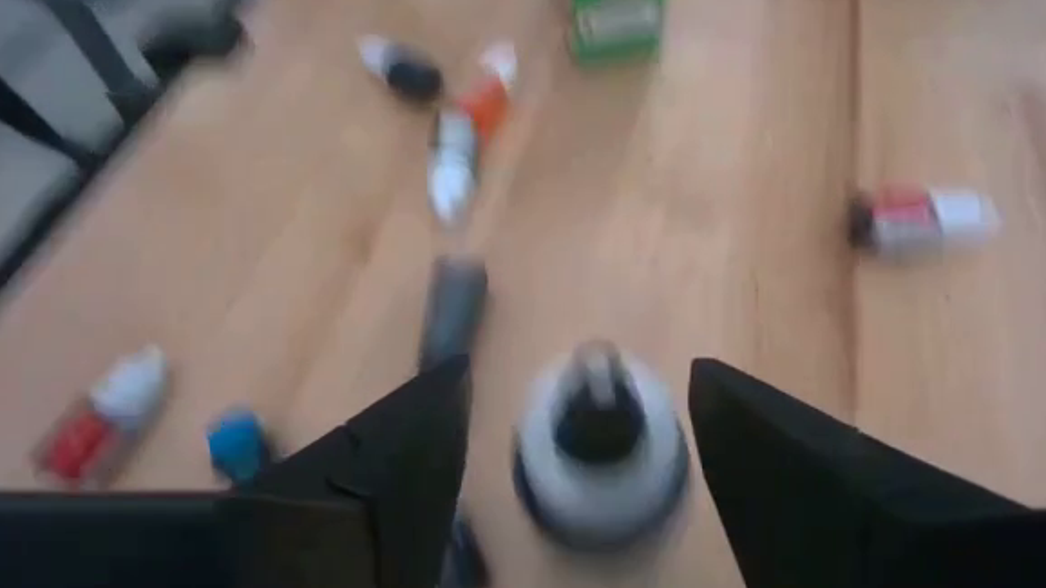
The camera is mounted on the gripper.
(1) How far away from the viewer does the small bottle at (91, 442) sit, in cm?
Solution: about 19.1 centimetres
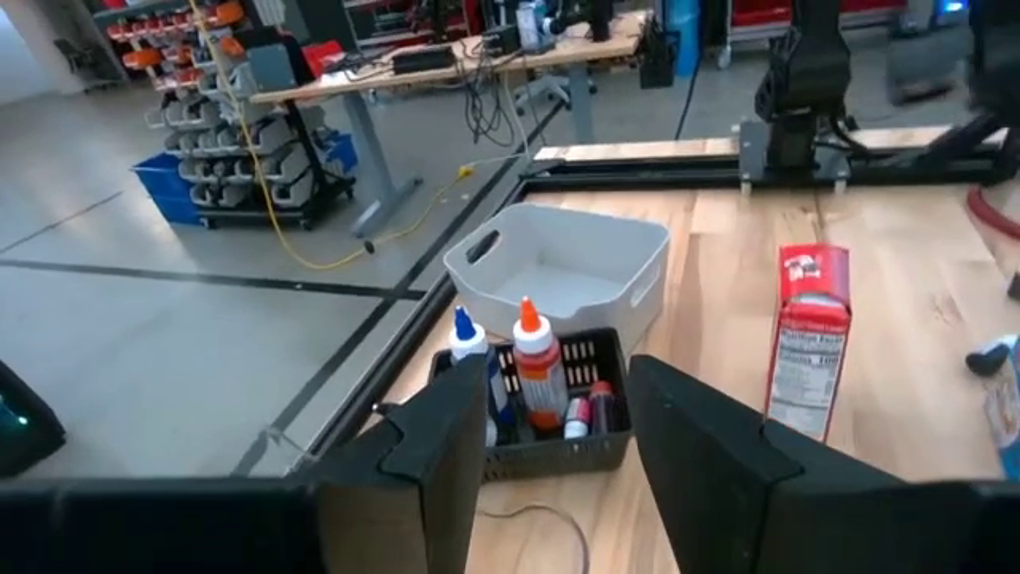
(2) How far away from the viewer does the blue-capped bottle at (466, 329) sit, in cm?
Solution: about 37.4 centimetres
